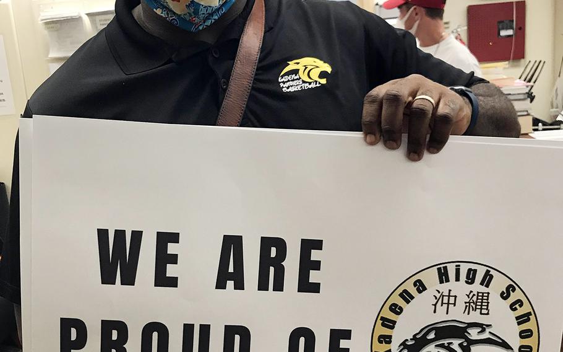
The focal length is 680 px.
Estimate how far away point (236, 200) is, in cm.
109.2
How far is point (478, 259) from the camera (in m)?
1.087
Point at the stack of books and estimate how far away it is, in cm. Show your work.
Location: (518, 100)
Edges: (508, 77), (531, 131)
Size in the image = sqrt((531 - 508)**2 + (131 - 77)**2) = 59 px
Real size ~ 23.0 cm
Depth = focal length * real size / size in the image = 680 * 23.0 / 59 = 265.1 cm
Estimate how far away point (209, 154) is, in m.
1.090
